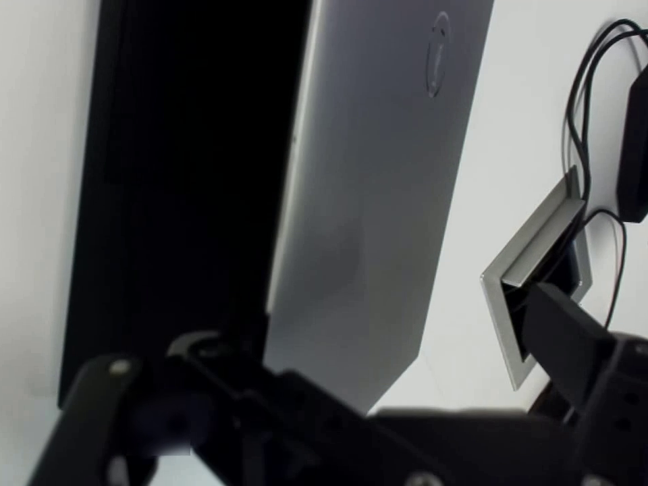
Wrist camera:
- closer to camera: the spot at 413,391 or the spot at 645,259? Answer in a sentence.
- In the depth comparison of the spot at 413,391 and the spot at 645,259, the closer one is the spot at 413,391.
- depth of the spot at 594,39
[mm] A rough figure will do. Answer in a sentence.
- Looking through the camera, the spot at 594,39 is about 447 millimeters away.
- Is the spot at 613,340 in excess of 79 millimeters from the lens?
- Yes.
